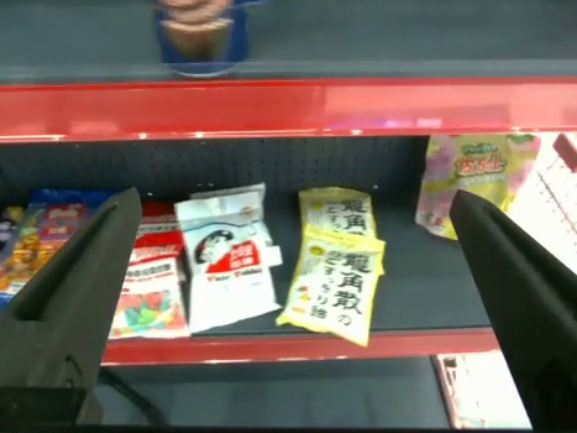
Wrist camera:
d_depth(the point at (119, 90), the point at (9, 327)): 0.204 m
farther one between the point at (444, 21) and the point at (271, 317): The point at (271, 317)
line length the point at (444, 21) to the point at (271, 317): 0.436 m
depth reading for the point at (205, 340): 0.591 m
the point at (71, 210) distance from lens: 0.691 m
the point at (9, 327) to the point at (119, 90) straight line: 0.240 m
